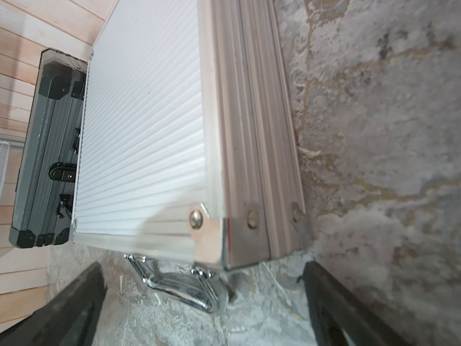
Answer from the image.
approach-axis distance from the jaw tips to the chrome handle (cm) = 3
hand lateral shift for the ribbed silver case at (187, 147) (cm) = 1 left
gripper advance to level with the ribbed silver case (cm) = 2
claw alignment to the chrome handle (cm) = 0 left, 7 down
